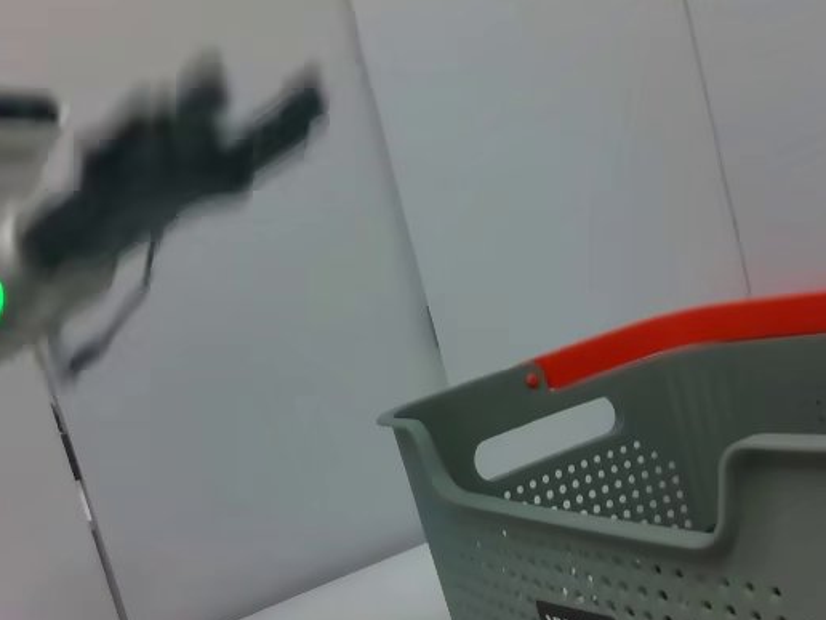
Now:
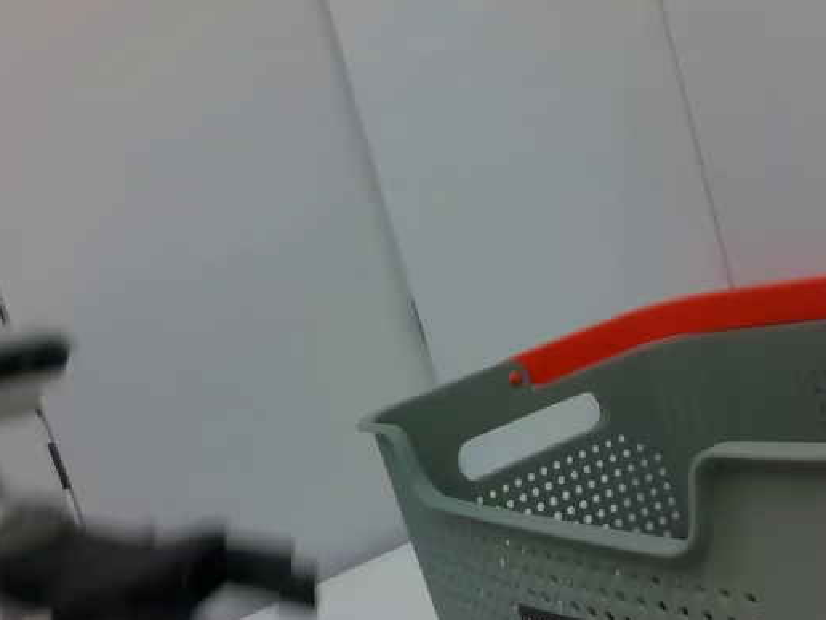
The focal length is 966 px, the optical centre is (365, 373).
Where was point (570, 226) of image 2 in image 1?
[589, 234]
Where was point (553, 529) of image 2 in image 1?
[575, 522]
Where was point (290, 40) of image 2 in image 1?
[314, 43]
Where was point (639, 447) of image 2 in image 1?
[653, 454]
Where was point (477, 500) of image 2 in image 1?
[496, 497]
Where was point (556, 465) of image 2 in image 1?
[570, 468]
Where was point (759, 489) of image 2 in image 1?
[790, 481]
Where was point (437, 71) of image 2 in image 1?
[461, 77]
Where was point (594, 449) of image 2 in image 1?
[609, 454]
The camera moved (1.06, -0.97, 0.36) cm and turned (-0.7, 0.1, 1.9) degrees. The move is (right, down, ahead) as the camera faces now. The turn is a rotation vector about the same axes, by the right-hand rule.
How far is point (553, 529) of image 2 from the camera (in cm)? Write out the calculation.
Match in image 1: (575, 522)
Lens distortion: small
Corrected for the turn = (575, 522) rotated by (0.7, -0.1, -1.9) degrees = (577, 503)
Disparity in y = 503 - 529 = -26 px
Pixels from centre = 503 - 373 = 130 px
Depth = (focal length · move down - pixels from centre · move ahead) / disparity = (966 · (-0.97) - 130 · 0.36) / (-26) = (-937.02 - 46.8) / (-26) = -983.82 / (-26) = 37.8 cm
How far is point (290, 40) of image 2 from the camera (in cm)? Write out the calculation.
Match in image 1: (314, 43)
Lens distortion: small
Corrected for the turn = (314, 43) rotated by (0.7, -0.1, -1.9) degrees = (301, 32)
Disparity in x = 301 - 290 = 11 px
Pixels from centre = 301 - 365 = -64 px
Depth = (focal length · move right - pixels from centre · move ahead) / disparity = (966 · 1.06 - (-64) · 0.36) / 11 = (1023.96 - (-23.04)) / 11 = 1047 / 11 = 95.2 cm
